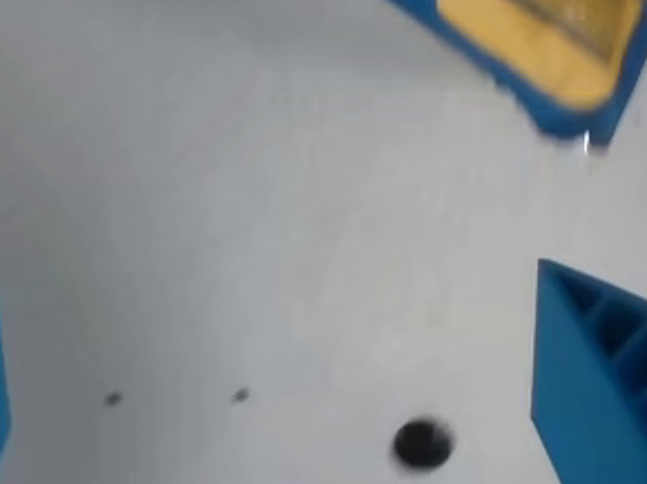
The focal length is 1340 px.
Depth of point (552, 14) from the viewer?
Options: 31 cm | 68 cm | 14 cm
31 cm
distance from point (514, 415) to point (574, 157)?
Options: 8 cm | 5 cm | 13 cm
8 cm
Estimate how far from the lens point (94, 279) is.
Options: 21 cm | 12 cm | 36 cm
36 cm
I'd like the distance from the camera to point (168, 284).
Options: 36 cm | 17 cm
36 cm
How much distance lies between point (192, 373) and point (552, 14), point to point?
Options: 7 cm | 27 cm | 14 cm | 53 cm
14 cm
